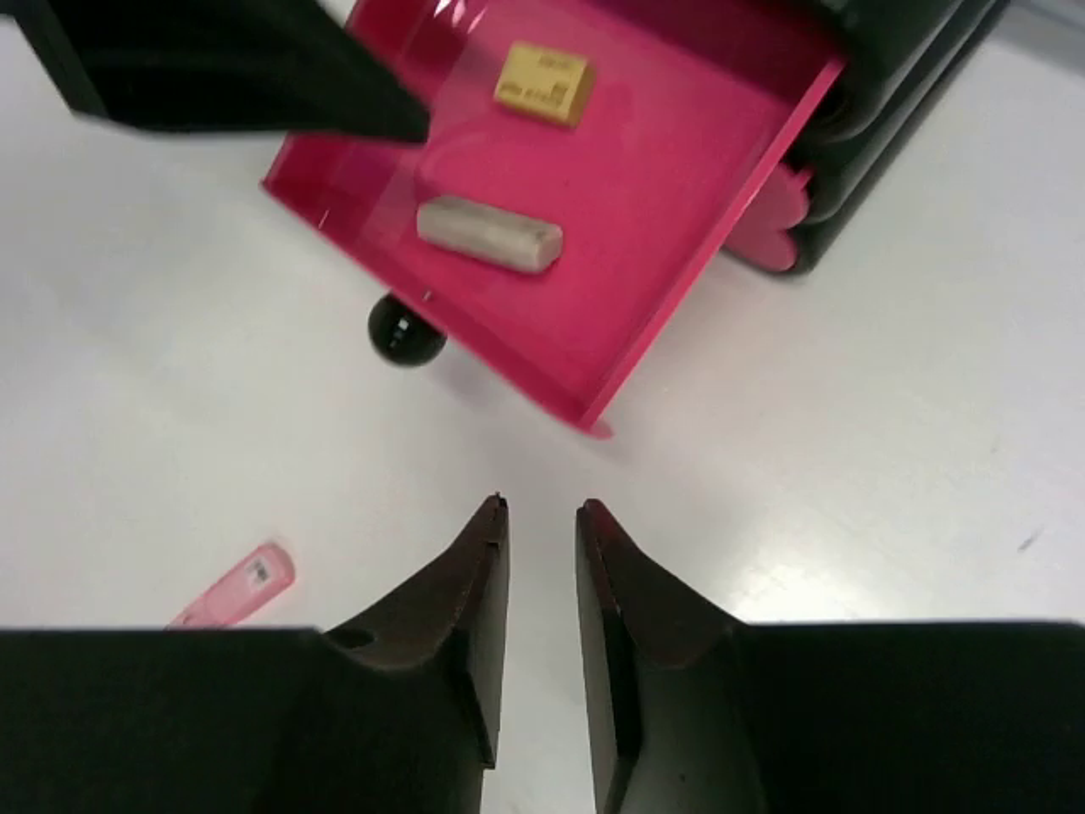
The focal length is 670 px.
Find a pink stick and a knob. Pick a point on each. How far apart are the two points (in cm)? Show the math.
Pink stick: pixel (234, 589), depth: about 36.3 cm
Knob: pixel (407, 329), depth: about 25.0 cm
Offset in the image plane: about 17.5 cm
Depth offset = 36.3 - 25.0 = 11.3 cm
Total distance = sqrt(offset in the image plane^2 + depth offset^2) = sqrt(17.5^2 + 11.3^2) = 20.8 cm
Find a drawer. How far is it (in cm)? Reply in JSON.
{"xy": [678, 170], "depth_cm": 23.7}
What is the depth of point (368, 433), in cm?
37.6
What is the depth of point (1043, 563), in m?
0.294
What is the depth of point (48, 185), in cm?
46.7
